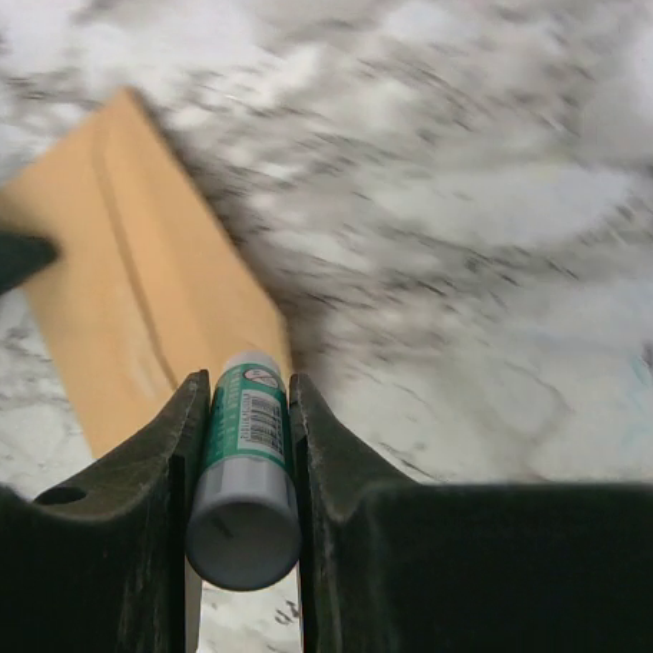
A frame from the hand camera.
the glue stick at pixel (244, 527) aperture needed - 0.7 inches.
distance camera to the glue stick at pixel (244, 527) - 3.7 inches.
